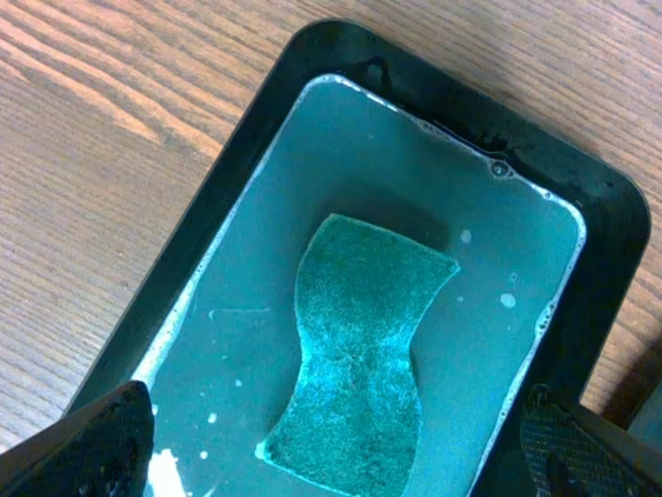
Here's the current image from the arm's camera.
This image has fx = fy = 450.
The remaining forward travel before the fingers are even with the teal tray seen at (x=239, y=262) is 12.6 centimeters.
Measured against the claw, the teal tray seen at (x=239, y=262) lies left.
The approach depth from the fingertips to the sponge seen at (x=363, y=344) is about 8.7 centimeters.
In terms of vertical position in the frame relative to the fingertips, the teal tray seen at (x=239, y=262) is further up.
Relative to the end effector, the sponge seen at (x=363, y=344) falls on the right.
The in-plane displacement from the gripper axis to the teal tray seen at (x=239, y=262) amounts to 4.9 centimeters left and 3.2 centimeters down.
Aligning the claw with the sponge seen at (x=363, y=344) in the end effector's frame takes 1.1 centimeters right and 5.1 centimeters down.
